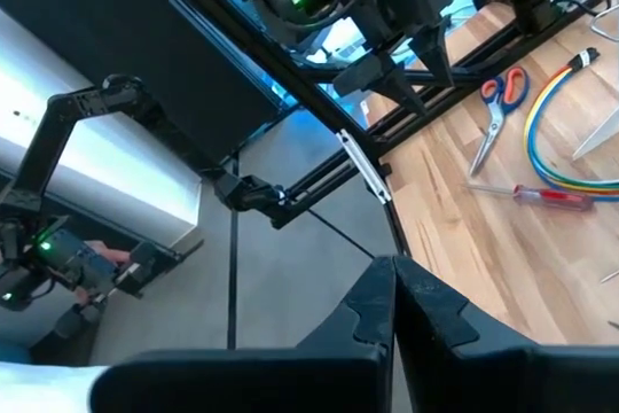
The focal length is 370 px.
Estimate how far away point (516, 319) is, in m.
0.447
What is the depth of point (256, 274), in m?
2.080
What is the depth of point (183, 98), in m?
2.499
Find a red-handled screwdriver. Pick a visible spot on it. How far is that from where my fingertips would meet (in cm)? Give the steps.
Where the fingertips would meet: at (394, 270), depth ~ 10.9 cm
Red-handled screwdriver: at (551, 199), depth ~ 47.4 cm
Ahead = object depth - fingertip depth = 47.4 - 10.9 = 36.5 cm
Right of the fingertips ~ 23.8 cm
Down from the fingertips ~ -3.0 cm
Distance = sqrt(ahead**2 + right**2 + down**2) = sqrt(36.5**2 + 23.8**2 + (-3.0)**2) = 43.7 cm
